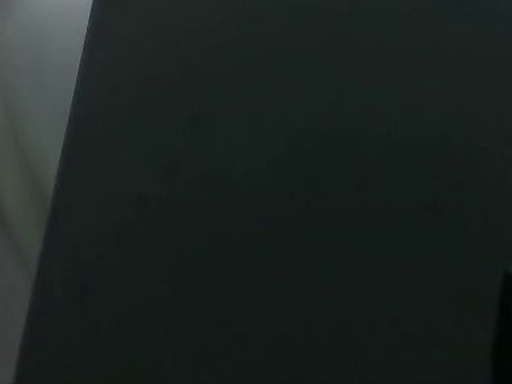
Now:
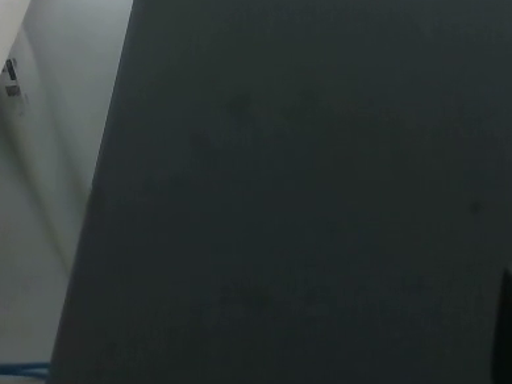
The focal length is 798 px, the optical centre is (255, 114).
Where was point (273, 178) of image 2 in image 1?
[233, 189]
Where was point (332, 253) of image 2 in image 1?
[293, 262]
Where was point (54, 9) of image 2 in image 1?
[12, 27]
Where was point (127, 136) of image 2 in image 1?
[85, 153]
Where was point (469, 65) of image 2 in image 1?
[424, 68]
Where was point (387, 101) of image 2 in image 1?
[345, 108]
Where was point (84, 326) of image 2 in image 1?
[44, 349]
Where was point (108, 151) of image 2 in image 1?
[66, 170]
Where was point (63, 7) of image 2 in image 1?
[21, 24]
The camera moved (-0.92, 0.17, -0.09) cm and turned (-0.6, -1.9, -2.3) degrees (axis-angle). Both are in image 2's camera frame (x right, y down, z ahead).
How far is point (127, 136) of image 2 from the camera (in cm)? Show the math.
In image 1: (85, 153)
Lens distortion: small
With the camera's turn undone = (85, 153) rotated by (0.6, 1.9, 2.3) degrees = (111, 138)
Parallax in x = 111 − 127 = -16 px
Pixels from centre = 111 − 255 = -144 px
Depth = (focal length × move right − pixels from centre × move ahead) / parallax = (798 × (-0.92) − (-144) × (-0.09)) / (-16) = (-734.16 − 12.96) / (-16) = -747.12 / (-16) = 46.7 cm
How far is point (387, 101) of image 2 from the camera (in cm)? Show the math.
In image 1: (345, 108)
Lens distortion: small
With the camera's turn undone = (345, 108) rotated by (0.6, 1.9, 2.3) degrees = (372, 104)
Parallax in x = 372 − 387 = -15 px
Pixels from centre = 372 − 255 = 117 px
Depth = (focal length × move right − pixels from centre × move ahead) / parallax = (798 × (-0.92) − 117 × (-0.09)) / (-15) = (-734.16 − (-10.53)) / (-15) = -723.63 / (-15) = 48.2 cm
